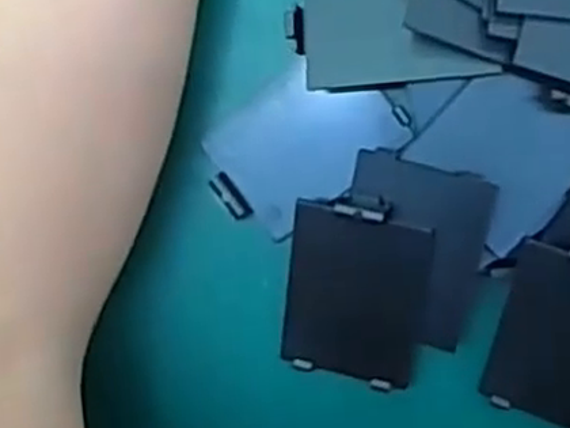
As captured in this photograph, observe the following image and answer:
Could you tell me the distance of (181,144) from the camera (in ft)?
1.044

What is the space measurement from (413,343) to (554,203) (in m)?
0.065

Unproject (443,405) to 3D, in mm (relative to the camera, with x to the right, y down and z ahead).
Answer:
(54, 65, 317)

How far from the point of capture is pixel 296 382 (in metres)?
0.325

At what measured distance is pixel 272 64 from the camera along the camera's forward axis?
0.318 m

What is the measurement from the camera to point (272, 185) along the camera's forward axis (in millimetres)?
323

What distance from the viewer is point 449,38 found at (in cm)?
28.2

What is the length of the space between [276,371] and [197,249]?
5.0 cm

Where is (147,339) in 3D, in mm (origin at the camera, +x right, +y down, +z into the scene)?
(-46, 42, 320)

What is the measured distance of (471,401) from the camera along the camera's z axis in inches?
12.45

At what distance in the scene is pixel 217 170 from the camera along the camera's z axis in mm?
322

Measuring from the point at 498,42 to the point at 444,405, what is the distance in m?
0.123

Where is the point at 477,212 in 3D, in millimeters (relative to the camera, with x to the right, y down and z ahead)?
(61, 0, 297)

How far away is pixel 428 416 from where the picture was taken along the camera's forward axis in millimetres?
318

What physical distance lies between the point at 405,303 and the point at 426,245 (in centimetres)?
2.2

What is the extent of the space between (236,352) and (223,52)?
0.334 ft

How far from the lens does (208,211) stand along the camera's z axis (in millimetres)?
323
